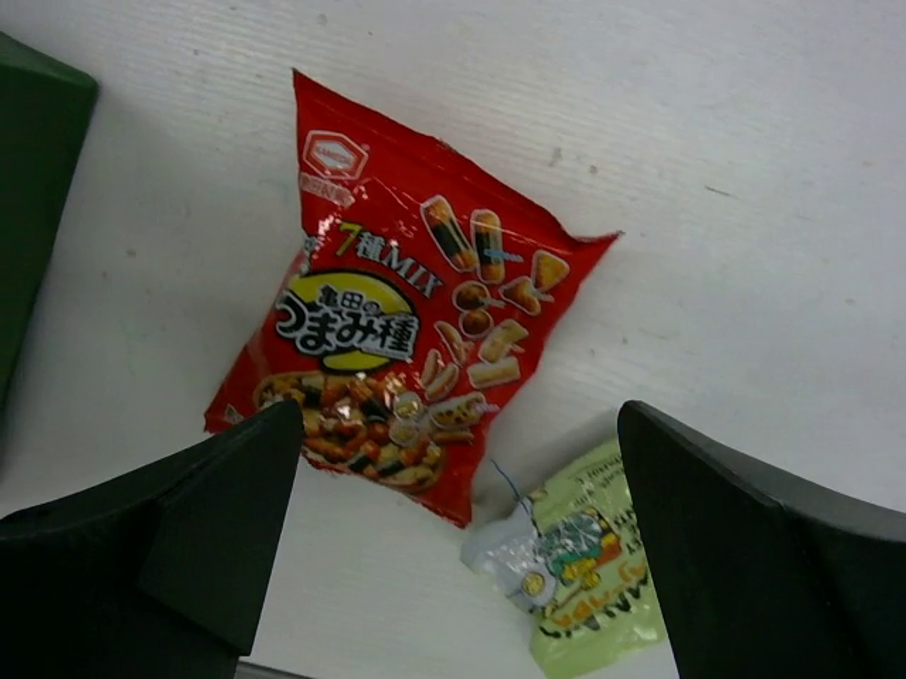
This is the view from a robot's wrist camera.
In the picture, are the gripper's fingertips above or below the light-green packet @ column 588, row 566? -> above
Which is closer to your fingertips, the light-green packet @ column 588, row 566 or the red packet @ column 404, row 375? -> the red packet
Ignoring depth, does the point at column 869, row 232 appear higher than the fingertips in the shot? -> yes
